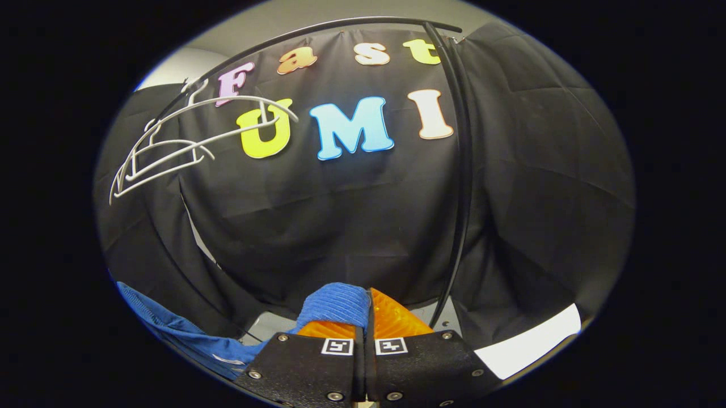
(1) camera to the surface at (266,108) distance pls
[cm] Format: JSON
Solution: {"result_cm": 63.2}
(2) How far away from the viewer does the surface at (298,217) sit (cm)? Format: JSON
Solution: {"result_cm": 78.4}
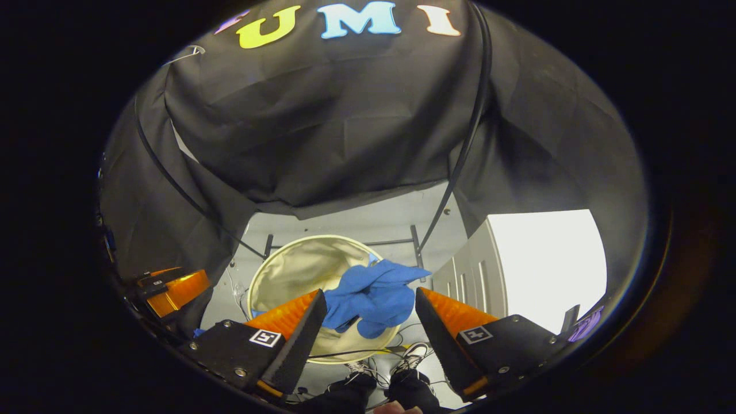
(3) camera to the surface at (249,200) distance pls
[cm] Format: JSON
Solution: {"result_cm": 105.0}
(4) How far away from the viewer does the surface at (399,87) sit (cm)? Format: JSON
Solution: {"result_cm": 61.3}
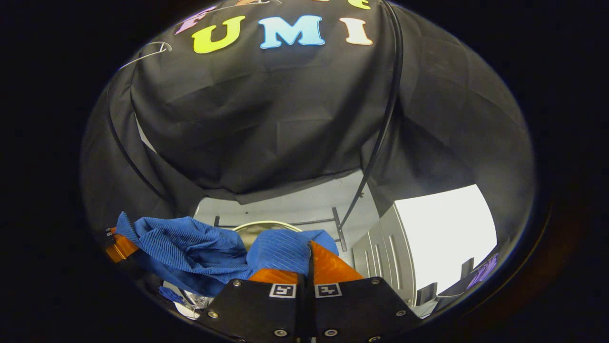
(5) camera to the surface at (334,72) distance pls
[cm] Format: JSON
Solution: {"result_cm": 62.3}
(6) How far away from the viewer does the surface at (368,110) sit (cm)? Format: JSON
Solution: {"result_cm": 82.5}
